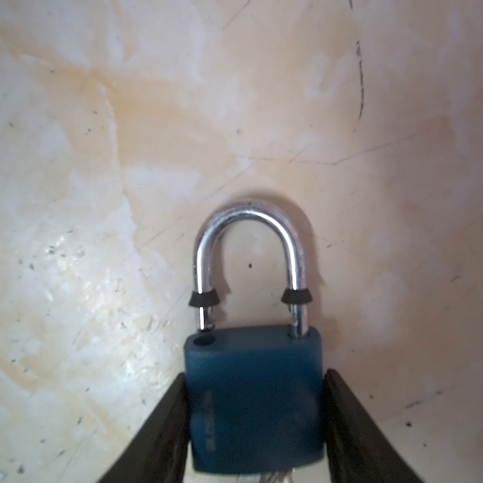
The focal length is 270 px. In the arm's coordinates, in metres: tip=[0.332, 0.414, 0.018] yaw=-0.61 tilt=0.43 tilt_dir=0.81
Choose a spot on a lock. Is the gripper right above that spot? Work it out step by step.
Lock: pixel (253, 369)
Going straight down, the gripper lands at: (251, 390)
Error right in the picture: about -0.001 m
Error up in the picture: about 0.013 m
Picture right, in the arm's axes = (cos(yaw), sin(yaw)) = (cos(-0.61), sin(-0.61)) = (0.820, -0.573)
Picture up, in the arm's axes = (-sin(yaw), cos(yaw)) = (0.573, 0.820)
Move = error right * picture right + error up * picture up = -0.001 * (0.820, -0.573) + 0.013 * (0.573, 0.820) = (0.007, 0.011) m
Goal = tip + move = (0.332, 0.414) + (0.007, 0.011) = (0.339, 0.425) m
Distance to move = sqrt(0.007^2 + 0.011^2) = 0.013 m
Lined up (within 0.02 m)? 0.013 < 0.02, so yes
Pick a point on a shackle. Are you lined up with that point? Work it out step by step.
Shackle: pixel (258, 210)
Going straight down, the gripper lands at: (251, 390)
Error right in the picture: about 0.002 m
Error up in the picture: about 0.059 m
Picture right, in the arm's axes = (cos(yaw), sin(yaw)) = (cos(-0.61), sin(-0.61)) = (0.820, -0.573)
Picture up, in the arm's axes = (-sin(yaw), cos(yaw)) = (0.573, 0.820)
Move = error right * picture right + error up * picture up = 0.002 * (0.820, -0.573) + 0.059 * (0.573, 0.820) = (0.035, 0.047) m
Goal = tip + move = (0.332, 0.414) + (0.035, 0.047) = (0.367, 0.461) m
Distance to move = sqrt(0.035^2 + 0.047^2) = 0.059 m
Lined up (within 0.02 m)? 0.059 >= 0.02, so no
